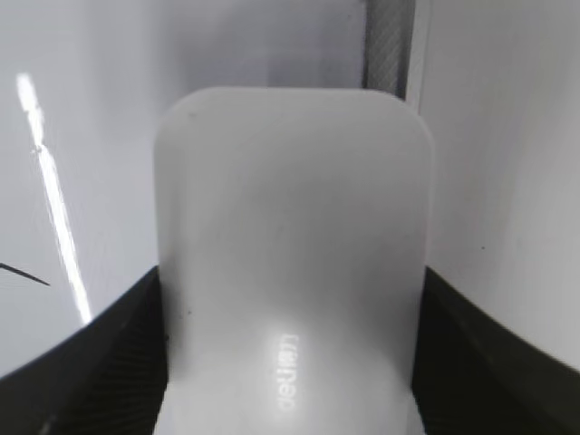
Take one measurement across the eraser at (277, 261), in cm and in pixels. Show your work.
Actual size ~ 6.0 cm
Edges: (159, 261), (424, 261)
Size in the image = 424 - 159 = 265 px
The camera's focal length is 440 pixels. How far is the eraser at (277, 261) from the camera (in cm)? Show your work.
Depth = focal length * actual size / size in the image = 440 * 6.0 / 265 = 10.0 cm
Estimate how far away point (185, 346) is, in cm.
10.4
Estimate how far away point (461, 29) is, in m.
0.139
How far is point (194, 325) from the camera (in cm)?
10.2
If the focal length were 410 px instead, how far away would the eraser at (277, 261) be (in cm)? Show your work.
Depth = focal length * actual size / size in the image = 410 * 6.0 / 265 = 9.3 cm
